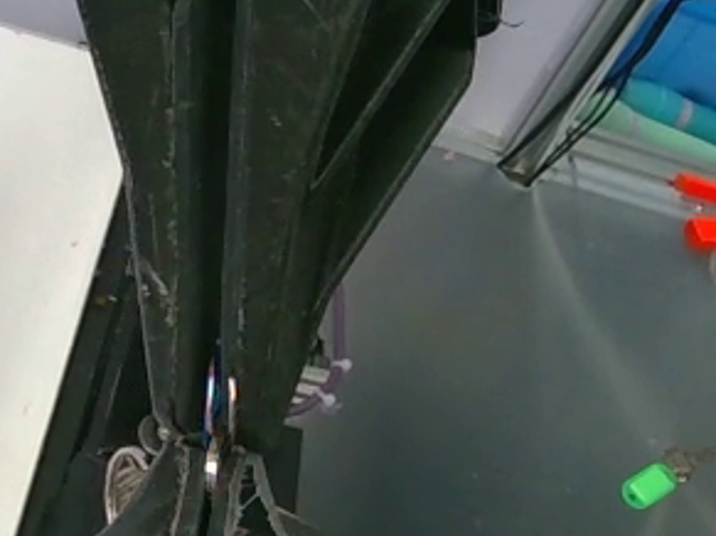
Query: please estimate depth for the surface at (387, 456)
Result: 64.6 centimetres
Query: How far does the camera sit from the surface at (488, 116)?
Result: 85.6 centimetres
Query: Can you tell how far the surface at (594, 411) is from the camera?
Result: 73.2 centimetres
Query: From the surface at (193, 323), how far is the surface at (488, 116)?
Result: 74.4 centimetres
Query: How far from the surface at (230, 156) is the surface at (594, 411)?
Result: 64.5 centimetres
